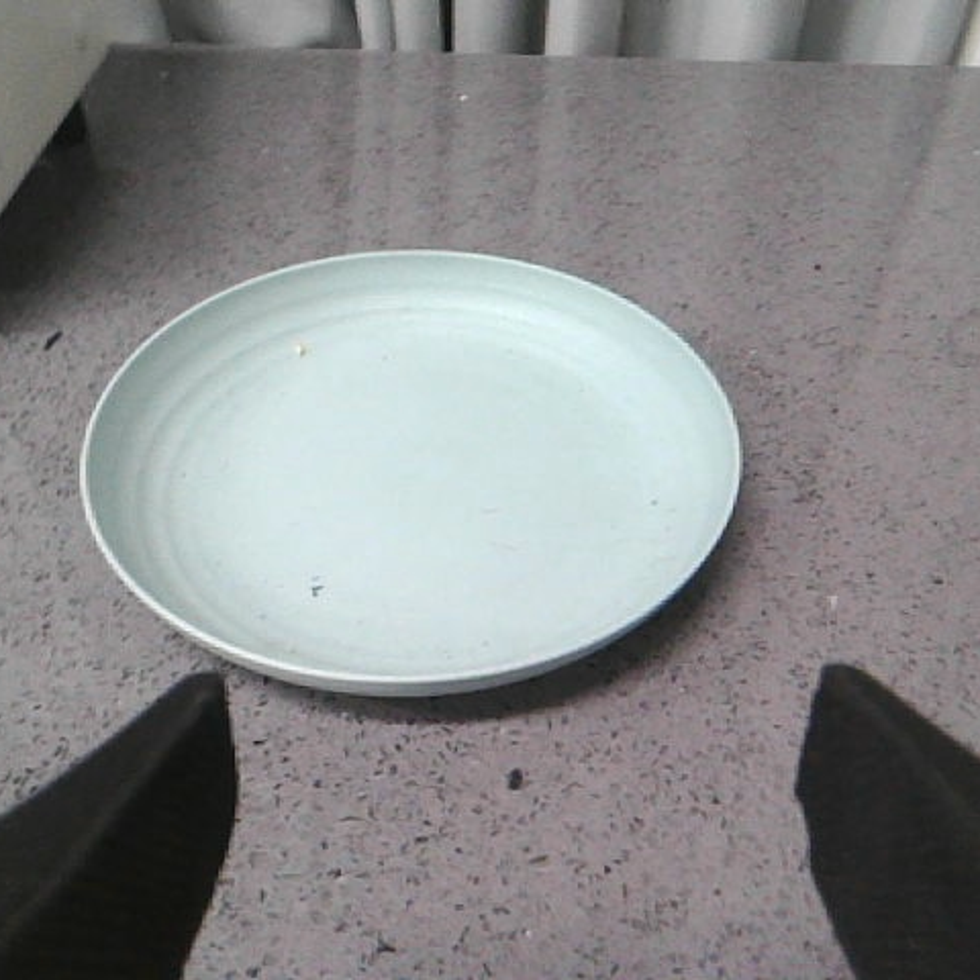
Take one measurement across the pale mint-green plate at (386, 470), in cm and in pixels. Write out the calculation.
True size ~ 19.6 cm
Opposite edges: (82, 473), (738, 473)
Size in the image = 738 - 82 = 656 px
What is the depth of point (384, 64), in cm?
60.7
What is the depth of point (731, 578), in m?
0.313
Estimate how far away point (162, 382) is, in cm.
33.9
